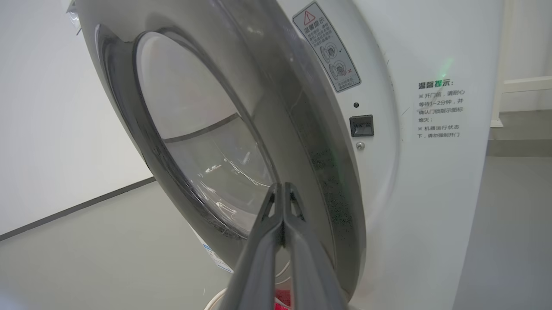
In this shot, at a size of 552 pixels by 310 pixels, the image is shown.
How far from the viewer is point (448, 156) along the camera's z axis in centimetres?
19.3

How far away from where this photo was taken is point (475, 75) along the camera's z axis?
153 mm

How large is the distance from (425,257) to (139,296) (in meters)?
0.95

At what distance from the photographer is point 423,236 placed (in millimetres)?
252

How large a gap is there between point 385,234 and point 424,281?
9.2cm

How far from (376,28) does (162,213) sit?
1364 mm

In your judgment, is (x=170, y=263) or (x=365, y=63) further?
(x=170, y=263)

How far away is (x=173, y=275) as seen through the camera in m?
0.83

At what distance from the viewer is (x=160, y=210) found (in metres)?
1.29

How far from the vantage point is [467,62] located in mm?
152

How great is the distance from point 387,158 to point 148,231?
48.97 inches

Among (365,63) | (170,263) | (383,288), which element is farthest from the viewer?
(170,263)

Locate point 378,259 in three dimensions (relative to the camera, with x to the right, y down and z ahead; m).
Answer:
(0.157, 0.133, 0.312)

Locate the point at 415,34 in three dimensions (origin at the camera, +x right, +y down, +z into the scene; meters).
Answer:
(0.112, -0.107, 0.161)

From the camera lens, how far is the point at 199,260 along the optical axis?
849 millimetres

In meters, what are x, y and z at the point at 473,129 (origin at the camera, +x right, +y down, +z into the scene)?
(0.168, -0.035, 0.171)

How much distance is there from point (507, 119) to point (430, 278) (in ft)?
3.19

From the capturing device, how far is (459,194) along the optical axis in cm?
20.3

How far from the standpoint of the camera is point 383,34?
18.3 cm

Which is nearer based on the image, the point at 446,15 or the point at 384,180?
the point at 446,15

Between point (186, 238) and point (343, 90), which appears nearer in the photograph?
point (343, 90)

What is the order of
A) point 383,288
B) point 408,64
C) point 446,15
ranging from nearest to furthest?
1. point 446,15
2. point 408,64
3. point 383,288

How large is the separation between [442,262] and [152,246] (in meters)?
1.13
